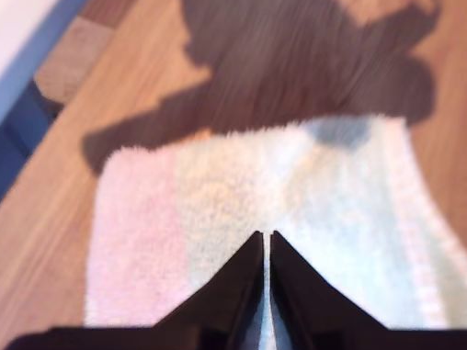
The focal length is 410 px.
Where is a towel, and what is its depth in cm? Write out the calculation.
Location: (327, 182)
Edges: (94, 218), (447, 225)
Size in pixels = √((447 − 94)² + (225 − 218)²) = 353 px
Real size ≈ 15.0 cm
Distance = focal length × real size / size in pixels = 410 × 15.0 / 353 = 17.4 cm
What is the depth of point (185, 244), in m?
0.169
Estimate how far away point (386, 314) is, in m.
0.165
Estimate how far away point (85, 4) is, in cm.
23.1
